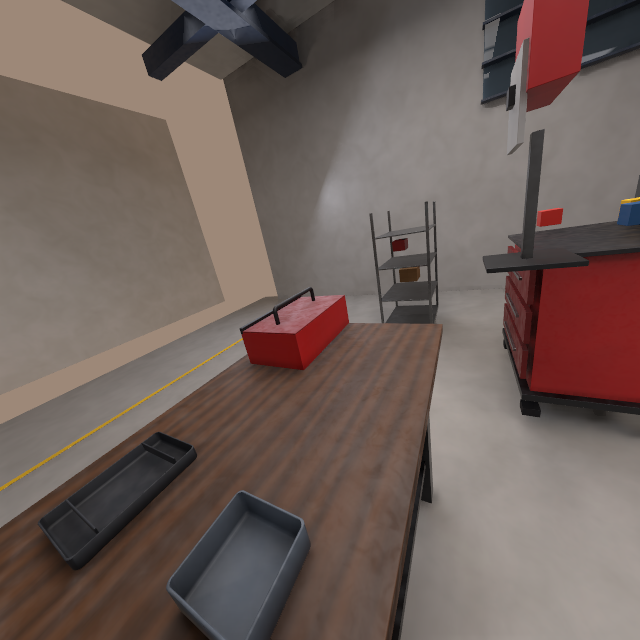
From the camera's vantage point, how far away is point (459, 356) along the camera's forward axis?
2219 mm

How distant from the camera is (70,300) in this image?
3.998 meters

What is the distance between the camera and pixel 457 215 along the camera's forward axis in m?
3.519

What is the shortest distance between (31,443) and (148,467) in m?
2.825

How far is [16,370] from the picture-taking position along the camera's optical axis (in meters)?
3.519

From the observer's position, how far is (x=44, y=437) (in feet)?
7.391

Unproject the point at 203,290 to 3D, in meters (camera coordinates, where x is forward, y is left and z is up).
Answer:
(6.037, 2.803, 0.710)

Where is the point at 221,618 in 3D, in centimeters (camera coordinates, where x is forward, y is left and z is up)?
(30.1, 11.8, -35.9)

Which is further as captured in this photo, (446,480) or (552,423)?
(552,423)

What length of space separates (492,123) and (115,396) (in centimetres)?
536.2

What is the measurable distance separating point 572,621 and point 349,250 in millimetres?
4264

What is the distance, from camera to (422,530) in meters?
1.068

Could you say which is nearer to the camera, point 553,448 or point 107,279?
point 553,448

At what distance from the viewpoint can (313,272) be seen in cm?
495.5

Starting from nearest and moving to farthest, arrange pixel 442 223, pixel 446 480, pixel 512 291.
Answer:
pixel 446 480
pixel 512 291
pixel 442 223

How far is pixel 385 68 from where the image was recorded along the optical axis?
3.275 m

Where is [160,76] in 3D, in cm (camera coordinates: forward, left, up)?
(335.8, 213.4, 325.8)

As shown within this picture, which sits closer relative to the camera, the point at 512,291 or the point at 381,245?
the point at 512,291

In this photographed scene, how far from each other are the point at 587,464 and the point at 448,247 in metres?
3.146

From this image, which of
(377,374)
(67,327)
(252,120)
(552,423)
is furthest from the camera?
(252,120)

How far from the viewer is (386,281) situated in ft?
14.257

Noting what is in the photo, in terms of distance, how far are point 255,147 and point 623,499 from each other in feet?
18.792

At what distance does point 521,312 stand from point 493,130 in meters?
2.955
